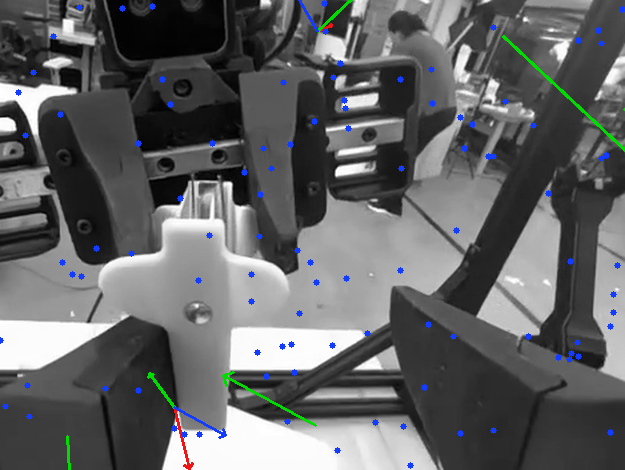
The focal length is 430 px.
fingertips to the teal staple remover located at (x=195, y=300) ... 38 mm
